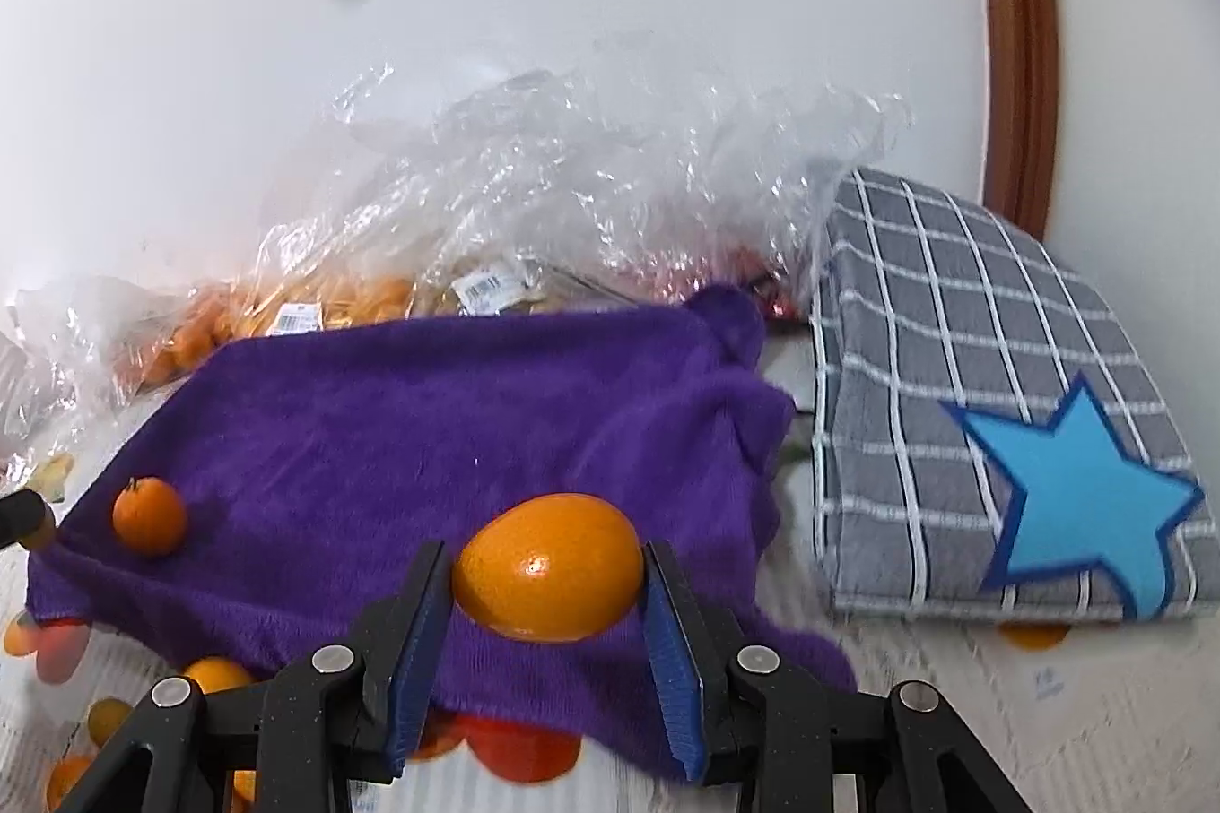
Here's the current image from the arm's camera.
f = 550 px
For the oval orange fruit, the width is 1.5 in.
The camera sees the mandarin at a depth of 8.7 in.
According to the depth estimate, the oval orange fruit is 4.0 in from the camera.
